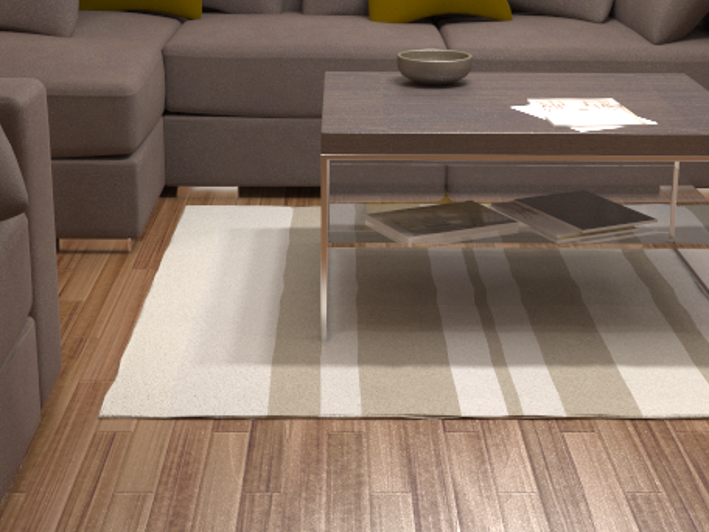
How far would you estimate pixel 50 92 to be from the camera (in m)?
4.12

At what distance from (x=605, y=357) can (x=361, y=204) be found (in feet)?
2.70

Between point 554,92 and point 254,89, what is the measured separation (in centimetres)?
125

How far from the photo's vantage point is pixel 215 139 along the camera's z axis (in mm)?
4826

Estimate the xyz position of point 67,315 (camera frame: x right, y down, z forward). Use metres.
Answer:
(-0.78, 0.13, 3.77)

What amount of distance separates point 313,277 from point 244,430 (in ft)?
3.41

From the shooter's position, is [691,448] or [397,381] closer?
[691,448]

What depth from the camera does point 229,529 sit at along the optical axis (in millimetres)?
2651

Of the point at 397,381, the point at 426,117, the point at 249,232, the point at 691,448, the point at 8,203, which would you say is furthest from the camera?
the point at 249,232

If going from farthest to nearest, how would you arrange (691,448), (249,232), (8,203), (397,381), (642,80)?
(249,232) → (642,80) → (397,381) → (691,448) → (8,203)

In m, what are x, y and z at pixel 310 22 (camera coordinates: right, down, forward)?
(-0.16, -0.89, 5.04)

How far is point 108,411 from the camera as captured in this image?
3.15 m

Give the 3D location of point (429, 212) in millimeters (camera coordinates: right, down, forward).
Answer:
(204, -145, 3724)

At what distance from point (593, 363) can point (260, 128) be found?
1.81 metres

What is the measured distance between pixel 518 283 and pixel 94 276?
1251 mm

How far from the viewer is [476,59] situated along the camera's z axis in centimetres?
474

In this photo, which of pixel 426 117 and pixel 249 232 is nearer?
pixel 426 117

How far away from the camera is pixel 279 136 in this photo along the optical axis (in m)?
4.83

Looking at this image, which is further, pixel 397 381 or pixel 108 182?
pixel 108 182

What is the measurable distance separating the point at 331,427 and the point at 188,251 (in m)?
1.34

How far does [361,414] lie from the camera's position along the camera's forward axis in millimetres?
3136

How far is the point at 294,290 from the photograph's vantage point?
3955 mm

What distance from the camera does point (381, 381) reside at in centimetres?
332
